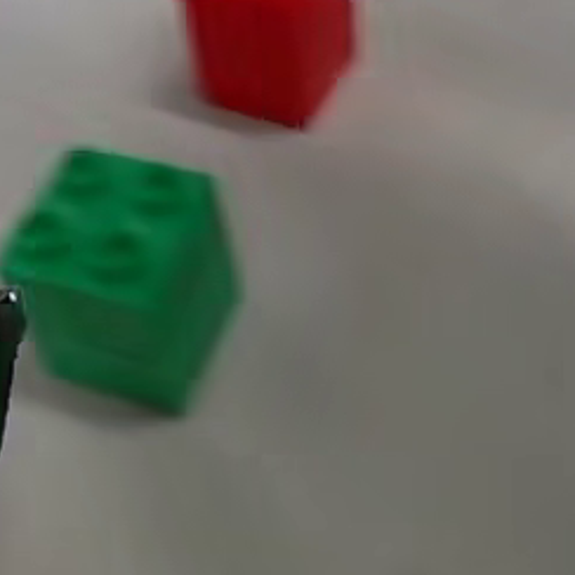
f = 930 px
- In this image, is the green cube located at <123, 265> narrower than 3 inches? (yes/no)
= Yes
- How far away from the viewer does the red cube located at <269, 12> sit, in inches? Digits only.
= 7.9
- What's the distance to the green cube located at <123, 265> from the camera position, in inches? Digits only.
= 6.1
